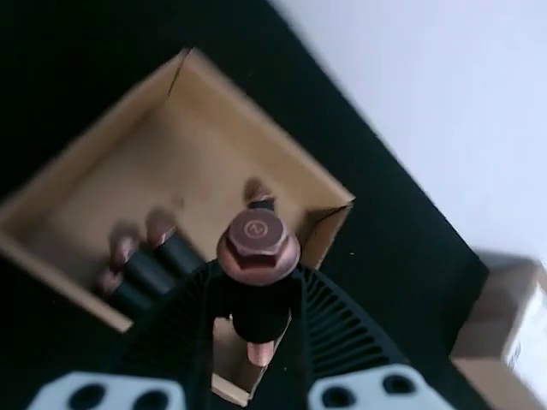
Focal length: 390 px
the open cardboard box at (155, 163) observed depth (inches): 10.2
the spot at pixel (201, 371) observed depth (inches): 3.4
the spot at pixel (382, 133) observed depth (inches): 15.0
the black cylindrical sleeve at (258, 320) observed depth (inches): 4.8
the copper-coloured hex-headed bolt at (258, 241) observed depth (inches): 3.8
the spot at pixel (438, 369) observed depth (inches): 13.3
